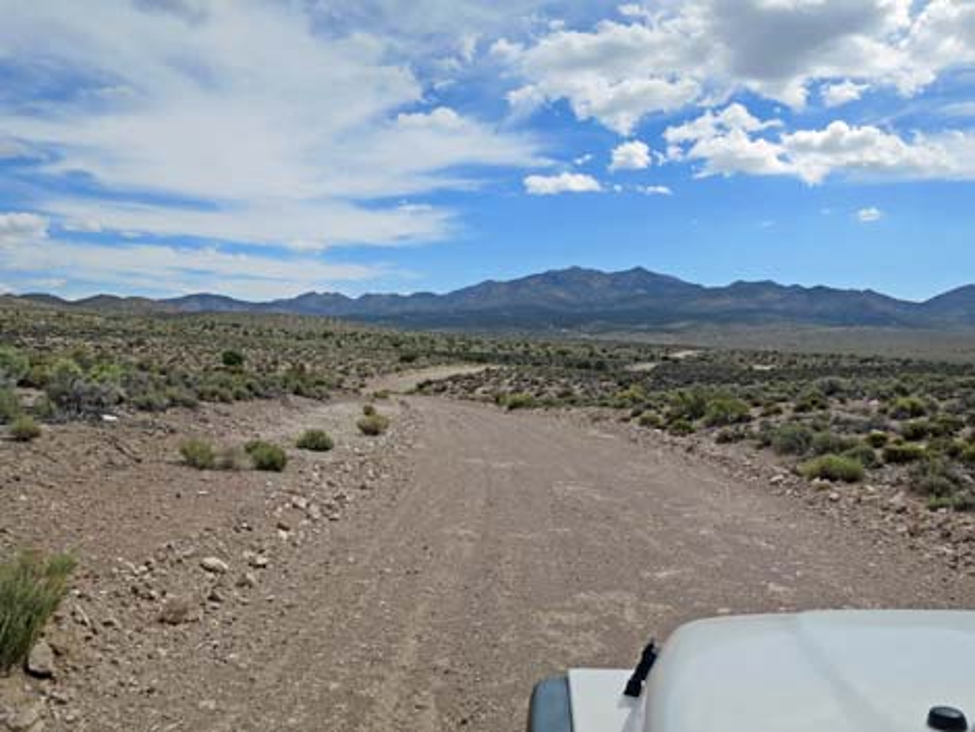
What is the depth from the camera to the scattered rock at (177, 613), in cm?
665.2
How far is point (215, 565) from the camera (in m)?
7.89
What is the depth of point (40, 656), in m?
5.31
